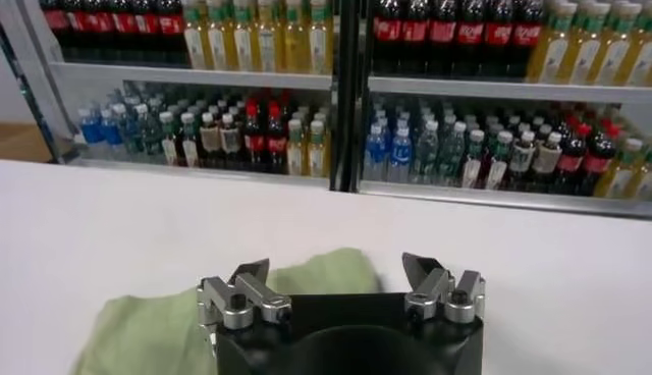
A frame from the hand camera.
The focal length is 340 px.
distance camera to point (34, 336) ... 19.3 centimeters
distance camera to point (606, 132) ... 96.2 centimeters
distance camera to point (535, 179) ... 104.1 centimeters
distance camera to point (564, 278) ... 23.5 centimeters
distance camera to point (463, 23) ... 87.5 centimeters
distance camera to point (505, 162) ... 102.8 centimeters
